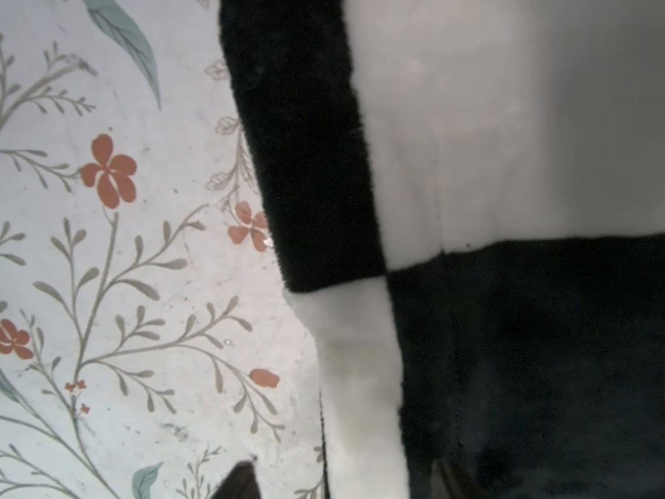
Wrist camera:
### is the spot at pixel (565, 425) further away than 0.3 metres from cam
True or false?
false

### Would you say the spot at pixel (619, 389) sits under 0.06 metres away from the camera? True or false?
false

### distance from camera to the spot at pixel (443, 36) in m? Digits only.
0.093

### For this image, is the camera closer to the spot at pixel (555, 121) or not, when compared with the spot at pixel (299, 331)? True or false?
true

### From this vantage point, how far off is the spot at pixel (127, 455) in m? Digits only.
0.149

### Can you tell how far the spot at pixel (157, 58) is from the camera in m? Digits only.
0.108

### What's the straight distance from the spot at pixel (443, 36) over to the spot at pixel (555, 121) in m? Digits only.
0.037

